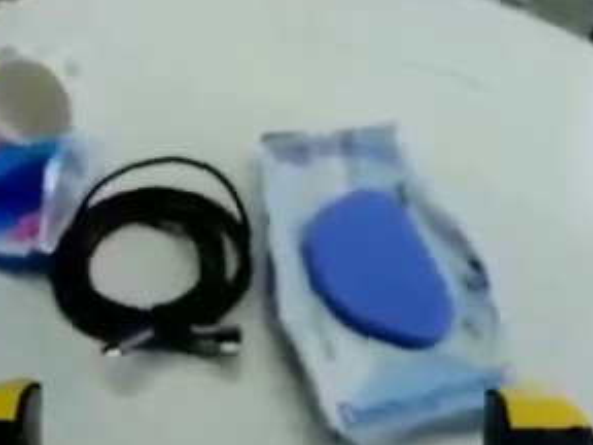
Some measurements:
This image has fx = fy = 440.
### Determine the additional camera distance of pixel x=274, y=126 over the blue wipes pack at x=377, y=275. Roughly is fine.
11cm, approximately.

### Determine the additional camera distance of pixel x=478, y=161 over the roll at x=25, y=99. Roughly is fine.
9cm, approximately.

### Determine the additional camera distance of pixel x=190, y=188 over pixel x=330, y=351. Roughly is fine.
8cm, approximately.

### Determine the additional camera distance of pixel x=447, y=104 over pixel x=445, y=143. Roughly is fine.
6cm, approximately.

### Please verify whether the lens is less than 40cm from pixel x=528, y=293. Write 1 for yes and 0 for no.
1

